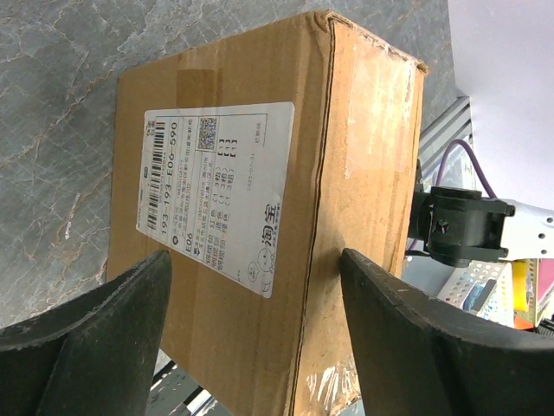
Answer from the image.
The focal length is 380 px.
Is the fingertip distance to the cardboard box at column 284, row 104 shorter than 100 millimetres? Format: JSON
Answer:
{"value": true}
